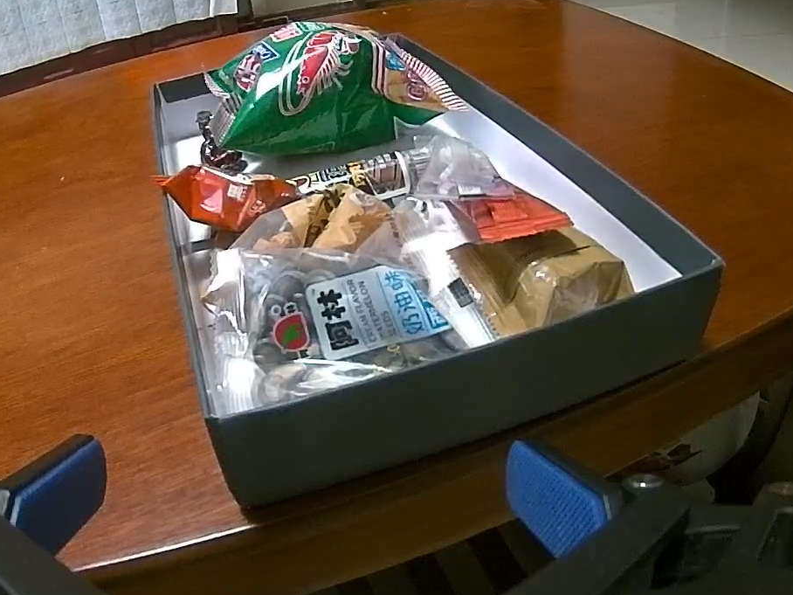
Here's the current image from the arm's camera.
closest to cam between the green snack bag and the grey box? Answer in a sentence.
Between the grey box and the green snack bag, the nearer to the camera turns out to be the grey box.
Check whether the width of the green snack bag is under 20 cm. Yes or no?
yes
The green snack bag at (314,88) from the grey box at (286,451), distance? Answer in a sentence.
The real-world distance between the green snack bag at (314,88) and the grey box at (286,451) is approximately 21.6 cm.
